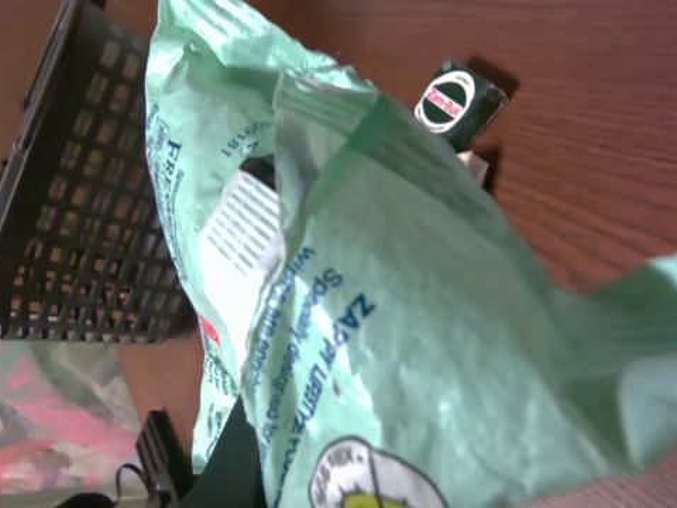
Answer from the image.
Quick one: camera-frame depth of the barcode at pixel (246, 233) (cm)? 7.5
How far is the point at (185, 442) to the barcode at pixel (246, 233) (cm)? 58.7
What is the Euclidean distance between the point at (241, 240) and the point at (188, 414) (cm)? 58.3
